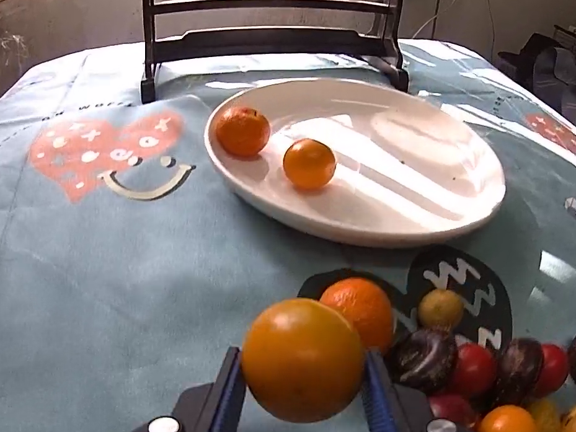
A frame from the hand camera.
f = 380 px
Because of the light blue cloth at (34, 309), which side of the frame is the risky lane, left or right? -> left
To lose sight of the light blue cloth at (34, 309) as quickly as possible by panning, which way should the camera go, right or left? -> right
